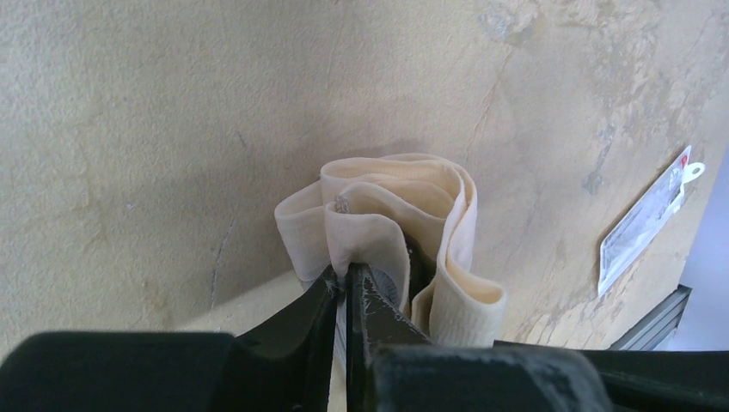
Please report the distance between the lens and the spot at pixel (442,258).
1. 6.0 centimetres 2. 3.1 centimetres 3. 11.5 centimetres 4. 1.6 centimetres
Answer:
3. 11.5 centimetres
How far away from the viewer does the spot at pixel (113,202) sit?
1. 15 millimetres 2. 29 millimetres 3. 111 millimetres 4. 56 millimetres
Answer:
3. 111 millimetres
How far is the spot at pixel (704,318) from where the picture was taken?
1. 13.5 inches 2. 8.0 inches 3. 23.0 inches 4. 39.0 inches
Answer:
3. 23.0 inches
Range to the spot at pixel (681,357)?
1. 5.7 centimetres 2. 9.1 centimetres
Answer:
2. 9.1 centimetres
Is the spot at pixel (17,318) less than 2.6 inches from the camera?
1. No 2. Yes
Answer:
1. No
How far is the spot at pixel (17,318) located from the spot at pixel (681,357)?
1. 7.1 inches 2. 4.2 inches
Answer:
1. 7.1 inches
